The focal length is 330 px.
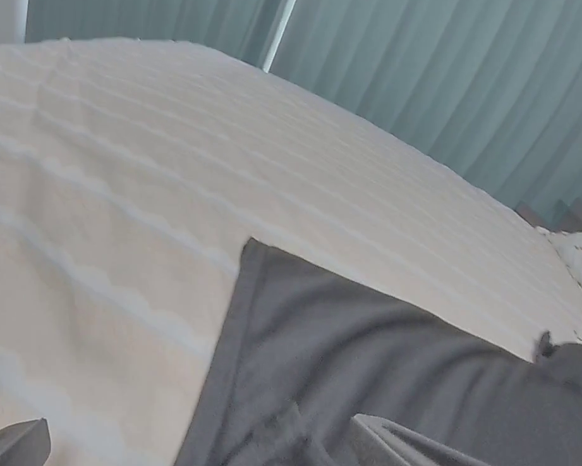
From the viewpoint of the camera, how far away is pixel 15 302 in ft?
0.42

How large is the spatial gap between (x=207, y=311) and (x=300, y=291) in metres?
0.07

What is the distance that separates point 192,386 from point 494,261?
0.63 metres

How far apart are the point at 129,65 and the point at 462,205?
834mm

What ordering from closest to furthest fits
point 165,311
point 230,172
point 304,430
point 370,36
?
point 304,430
point 165,311
point 230,172
point 370,36

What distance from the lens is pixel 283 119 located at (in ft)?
2.16

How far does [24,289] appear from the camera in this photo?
0.14 metres

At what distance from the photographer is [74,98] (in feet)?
1.15

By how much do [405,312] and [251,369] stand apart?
6.63 inches

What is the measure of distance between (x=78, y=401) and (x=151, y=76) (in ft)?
1.99

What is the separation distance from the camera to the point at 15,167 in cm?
20.4

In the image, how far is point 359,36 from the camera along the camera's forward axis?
4.470ft

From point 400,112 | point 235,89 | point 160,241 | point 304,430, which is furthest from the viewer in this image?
point 400,112

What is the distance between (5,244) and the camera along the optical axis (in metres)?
0.15

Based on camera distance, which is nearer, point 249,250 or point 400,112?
point 249,250

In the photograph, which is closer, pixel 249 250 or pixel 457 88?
pixel 249 250

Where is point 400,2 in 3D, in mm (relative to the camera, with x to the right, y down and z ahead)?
(510, -962, 1269)

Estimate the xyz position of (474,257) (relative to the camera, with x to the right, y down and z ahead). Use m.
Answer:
(0.314, 0.035, 0.548)

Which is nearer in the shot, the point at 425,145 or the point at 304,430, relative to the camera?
the point at 304,430

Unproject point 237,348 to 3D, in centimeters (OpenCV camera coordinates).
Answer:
(-2.8, 6.5, 17.5)

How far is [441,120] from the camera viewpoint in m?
1.48

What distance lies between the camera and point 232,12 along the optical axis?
1365 mm

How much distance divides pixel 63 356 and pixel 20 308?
38 mm
